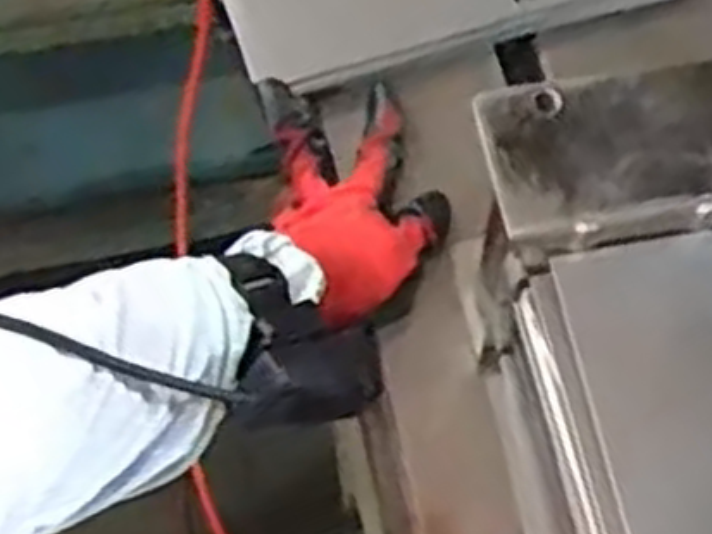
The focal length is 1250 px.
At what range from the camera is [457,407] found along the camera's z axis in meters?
0.60

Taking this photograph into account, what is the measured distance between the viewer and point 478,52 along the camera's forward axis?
0.71m

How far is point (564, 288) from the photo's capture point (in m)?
0.52

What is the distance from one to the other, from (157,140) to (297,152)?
0.94 metres

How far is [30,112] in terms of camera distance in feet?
4.96

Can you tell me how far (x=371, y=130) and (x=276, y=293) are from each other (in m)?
0.16

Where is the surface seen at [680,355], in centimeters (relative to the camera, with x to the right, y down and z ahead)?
(13.1, 3.6, 51.1)

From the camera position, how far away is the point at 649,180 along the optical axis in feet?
1.71

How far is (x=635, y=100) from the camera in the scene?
1.743 ft

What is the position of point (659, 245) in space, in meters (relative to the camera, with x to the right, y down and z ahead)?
(0.125, -0.009, 0.518)

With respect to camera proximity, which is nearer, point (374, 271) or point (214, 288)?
point (214, 288)

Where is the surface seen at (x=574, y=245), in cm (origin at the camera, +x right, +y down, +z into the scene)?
(8.9, -0.9, 51.0)

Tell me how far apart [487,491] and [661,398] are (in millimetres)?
97

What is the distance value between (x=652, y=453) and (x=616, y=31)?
0.30 m

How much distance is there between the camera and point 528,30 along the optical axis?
2.340 ft

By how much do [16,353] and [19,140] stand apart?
116.7 cm

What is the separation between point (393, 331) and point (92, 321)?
19.5 centimetres

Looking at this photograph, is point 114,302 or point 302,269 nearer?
point 114,302

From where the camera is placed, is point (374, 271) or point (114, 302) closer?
point (114, 302)

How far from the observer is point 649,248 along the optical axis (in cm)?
51.7

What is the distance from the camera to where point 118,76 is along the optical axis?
1.48 meters
